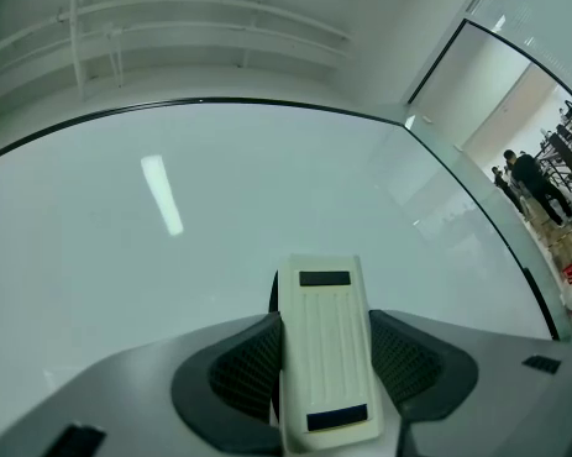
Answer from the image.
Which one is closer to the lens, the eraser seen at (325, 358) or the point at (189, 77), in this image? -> the eraser seen at (325, 358)
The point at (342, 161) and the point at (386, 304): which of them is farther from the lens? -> the point at (342, 161)
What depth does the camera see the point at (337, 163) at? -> 23.5 centimeters
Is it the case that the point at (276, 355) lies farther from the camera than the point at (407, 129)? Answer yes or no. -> no
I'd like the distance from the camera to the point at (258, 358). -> 7.4 centimeters
